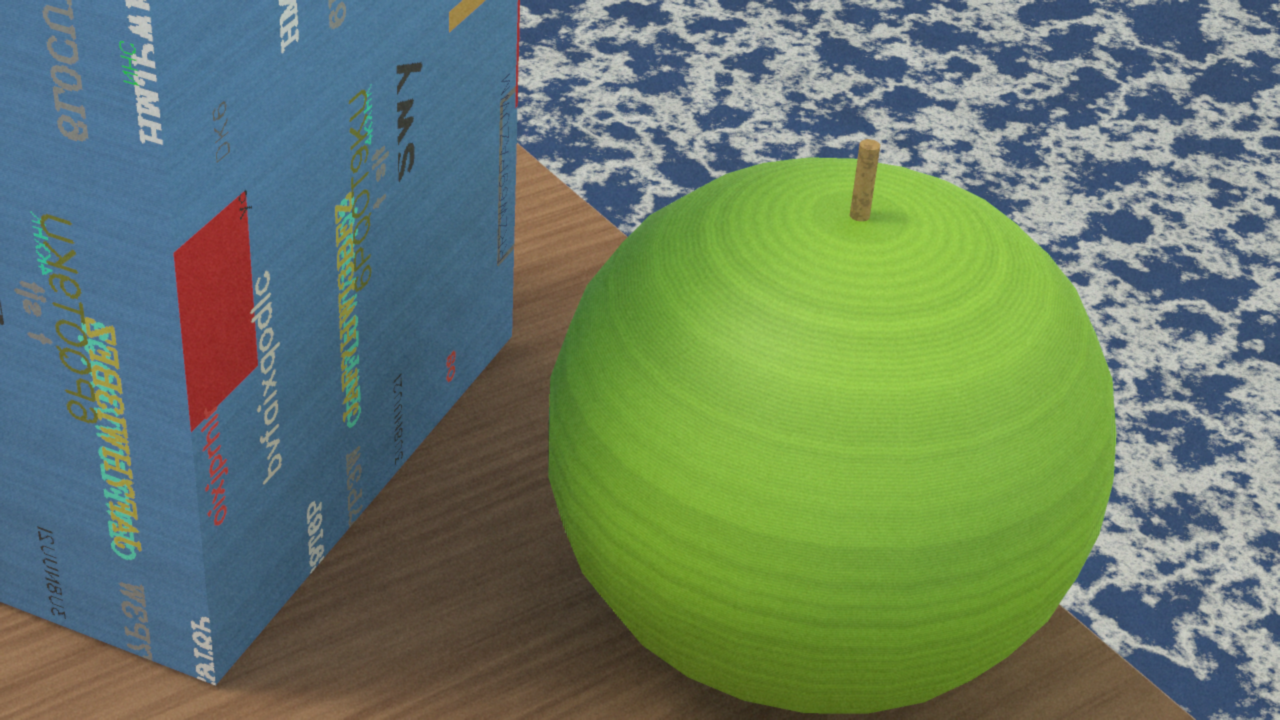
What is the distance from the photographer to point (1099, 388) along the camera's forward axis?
25.5 cm

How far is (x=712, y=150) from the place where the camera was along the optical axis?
2.113m

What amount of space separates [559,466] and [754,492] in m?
0.034

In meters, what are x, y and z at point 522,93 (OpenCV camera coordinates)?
(-0.125, -0.284, 2.182)

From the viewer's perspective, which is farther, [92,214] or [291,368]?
[291,368]

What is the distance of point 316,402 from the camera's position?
278 mm

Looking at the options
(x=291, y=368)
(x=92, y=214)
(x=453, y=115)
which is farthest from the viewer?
(x=453, y=115)

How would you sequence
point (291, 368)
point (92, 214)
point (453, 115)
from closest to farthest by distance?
point (92, 214) → point (291, 368) → point (453, 115)

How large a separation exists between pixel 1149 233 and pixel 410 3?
1.847 metres

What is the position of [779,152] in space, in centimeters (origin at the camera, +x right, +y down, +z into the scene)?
(14.4, -21.4, 211.7)

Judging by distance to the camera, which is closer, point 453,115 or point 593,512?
point 593,512

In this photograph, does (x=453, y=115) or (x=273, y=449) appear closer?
(x=273, y=449)

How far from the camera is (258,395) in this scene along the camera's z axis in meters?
0.262

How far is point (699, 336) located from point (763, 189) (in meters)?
0.026

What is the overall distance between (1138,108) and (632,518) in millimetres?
2079

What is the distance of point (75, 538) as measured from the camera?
270mm

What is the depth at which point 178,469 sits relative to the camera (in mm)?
253

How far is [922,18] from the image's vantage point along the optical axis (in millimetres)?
2370

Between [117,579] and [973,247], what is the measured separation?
119 mm

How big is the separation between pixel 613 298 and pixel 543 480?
0.211 ft

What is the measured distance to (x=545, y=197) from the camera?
37.6 cm

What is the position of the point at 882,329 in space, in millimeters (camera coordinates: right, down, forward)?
(28, -4, 239)

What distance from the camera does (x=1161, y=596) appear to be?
5.309 feet
